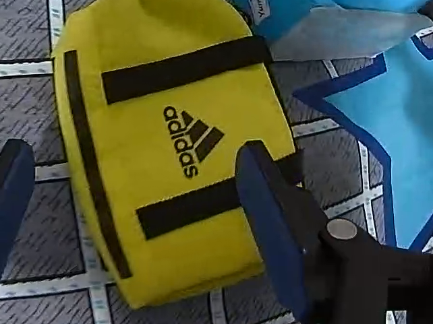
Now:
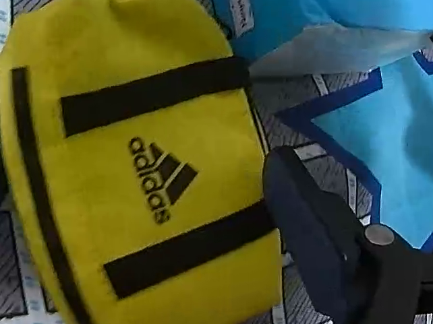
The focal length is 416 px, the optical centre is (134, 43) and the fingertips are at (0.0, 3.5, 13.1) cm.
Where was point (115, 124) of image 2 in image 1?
[151, 95]
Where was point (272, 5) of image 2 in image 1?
out of view
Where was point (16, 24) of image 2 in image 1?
[68, 20]
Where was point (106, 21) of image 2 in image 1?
[141, 13]
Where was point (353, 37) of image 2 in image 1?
[353, 19]
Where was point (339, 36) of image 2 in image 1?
[342, 17]
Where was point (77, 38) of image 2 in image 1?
[116, 26]
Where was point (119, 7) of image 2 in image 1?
[151, 1]
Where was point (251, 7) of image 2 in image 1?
out of view
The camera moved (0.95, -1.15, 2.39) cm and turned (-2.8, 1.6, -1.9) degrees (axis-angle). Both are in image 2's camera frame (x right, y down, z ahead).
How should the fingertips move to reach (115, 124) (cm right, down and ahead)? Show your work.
Same point in image 1: (151, 95)
Lens distortion: small
With the camera's turn undone = (151, 95) rotated by (2.8, -1.6, 1.9) degrees = (138, 75)
Disparity in y = 75 - 124 = -49 px
Pixels from centre = 75 - 43 = 32 px
Depth = (focal length * move down - pixels from centre * move ahead) / disparity = (416 * (-1.15) - 32 * 2.39) / (-49) = (-478.4 - 76.48) / (-49) = -554.88 / (-49) = 11.3 cm
Right of the camera = (x - centre x) * depth / focal length = (115 - 134) * 11.3 / 416 = -0.5 cm
Down from the camera = (y - centre y) * depth / focal length = (124 - 43) * 11.3 / 416 = 2.2 cm
Offset = (right, down, depth) - fingertips = (-0.5, 2.2, 11.3) - (0.0, 3.5, 13.1) = (-0.5, -1.3, -1.8) cm
Between the fingers? maybe
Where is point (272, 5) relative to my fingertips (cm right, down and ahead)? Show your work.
Same point in image 1: out of view, so can't triangulate
Estimated depth ≈ 12.1 cm
Right of the camera ≈ 4.2 cm
Down from the camera ≈ -1.2 cm
Offset = (right, down, depth) - fingertips = (4.2, -1.2, 12.1) - (0.0, 3.5, 13.1) = (4.2, -4.7, -1.0) cm
Between the fingers? no
